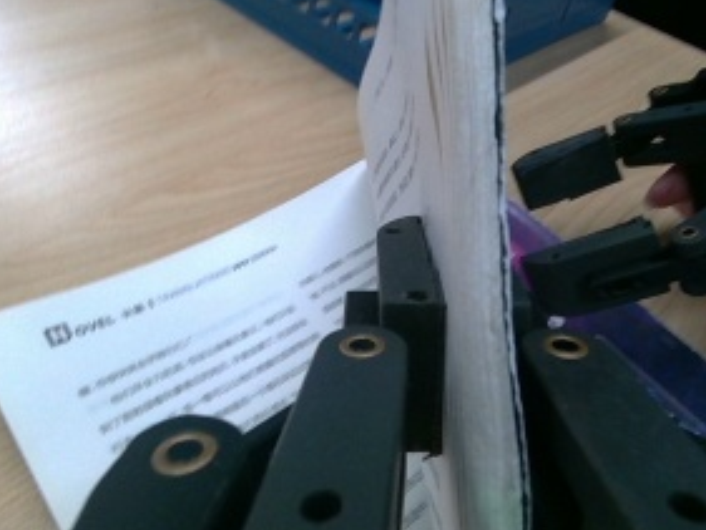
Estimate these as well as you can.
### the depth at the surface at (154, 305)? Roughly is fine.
185 mm

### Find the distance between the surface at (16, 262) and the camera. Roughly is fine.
197 mm

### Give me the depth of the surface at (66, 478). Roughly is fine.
150 mm

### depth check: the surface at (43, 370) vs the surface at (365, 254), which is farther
the surface at (365, 254)

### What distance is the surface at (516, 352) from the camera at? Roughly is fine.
76 mm

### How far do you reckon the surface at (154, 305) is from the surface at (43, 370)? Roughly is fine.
36 mm

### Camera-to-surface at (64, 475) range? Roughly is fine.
150 mm

